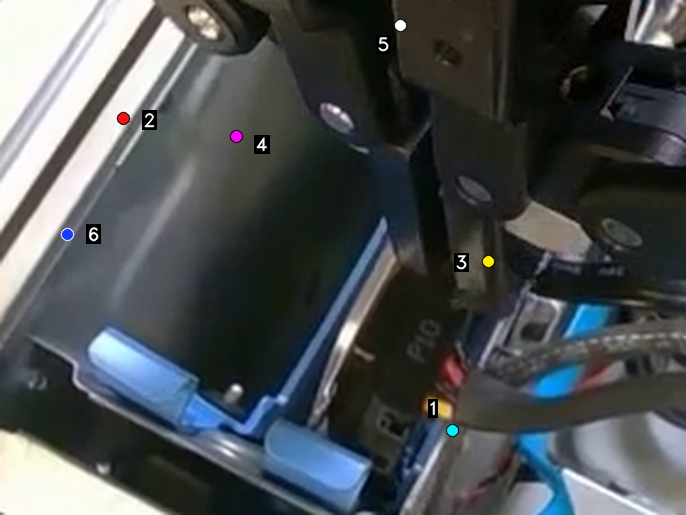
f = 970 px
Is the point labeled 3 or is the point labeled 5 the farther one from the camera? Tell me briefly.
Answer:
Farther: the point labeled 3
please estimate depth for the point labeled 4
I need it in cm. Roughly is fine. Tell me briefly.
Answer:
Its depth is about 21 centimetres.
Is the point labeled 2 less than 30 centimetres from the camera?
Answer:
yes
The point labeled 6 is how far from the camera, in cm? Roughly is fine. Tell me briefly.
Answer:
17 centimetres or so.
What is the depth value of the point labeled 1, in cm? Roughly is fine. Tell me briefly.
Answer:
I'd say 16 centimetres.
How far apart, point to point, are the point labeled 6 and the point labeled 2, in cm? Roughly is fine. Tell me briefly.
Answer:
I'd say 2 centimetres.
